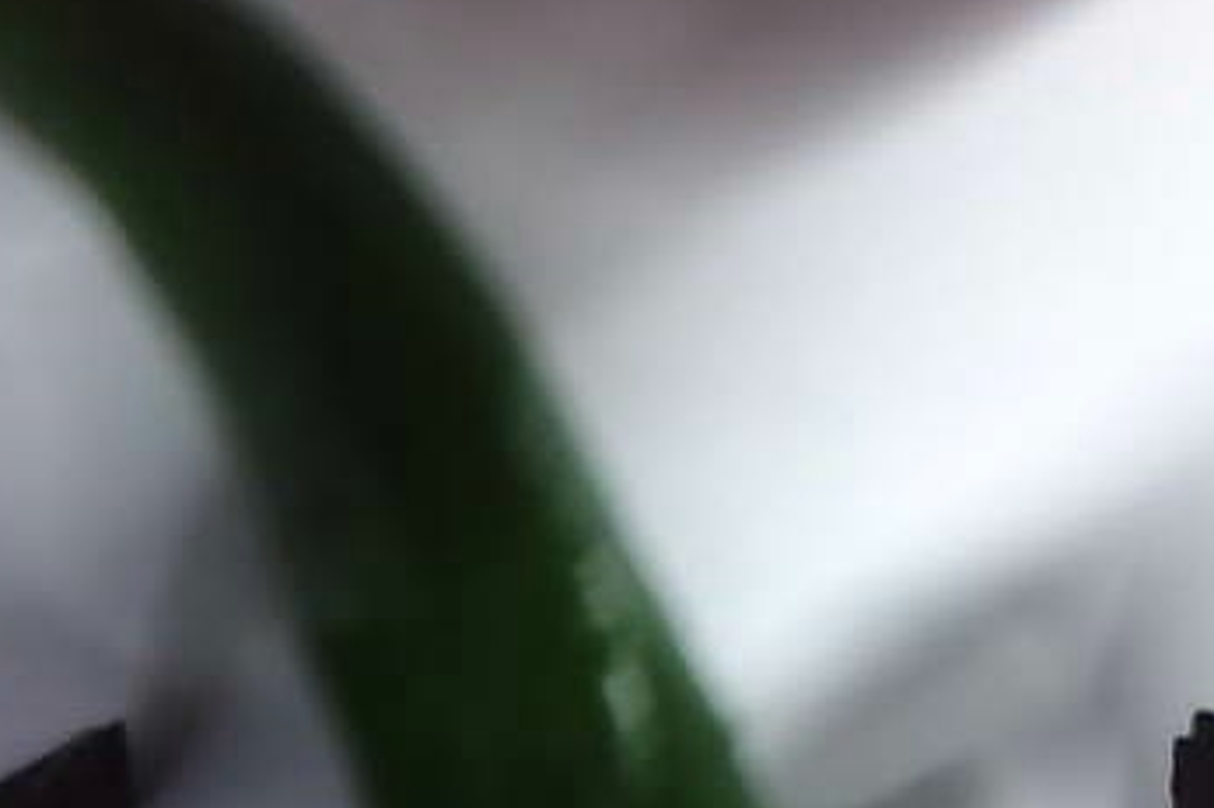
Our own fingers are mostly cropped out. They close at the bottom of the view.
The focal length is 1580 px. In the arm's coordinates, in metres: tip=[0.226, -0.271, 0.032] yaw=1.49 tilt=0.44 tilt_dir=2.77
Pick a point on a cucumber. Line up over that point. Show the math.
Cucumber: at (460, 627)
Spot straight below the gripper: (655, 774)
Gap right in the picture ~ -0.016 m
Gap up in the picture ~ 0.013 m
Picture right, in the arm's axes = (cos(yaw), sin(yaw)) = (cos(1.49), sin(1.49)) = (0.081, 0.997)
Picture up, in the arm's axes = (-sin(yaw), cos(yaw)) = (-0.997, 0.081)
Move = gap right * picture right + gap up * picture up = -0.016 * (0.081, 0.997) + 0.013 * (-0.997, 0.081) = (-0.014, -0.015) m
Goal = tip + move = (0.226, -0.271) + (-0.014, -0.015) = (0.212, -0.286) m
Distance to move = sqrt((-0.014)**2 + (-0.015)**2) = 0.021 m
Lined up before moving (within 0.02 m)? 0.021 >= 0.02, so no
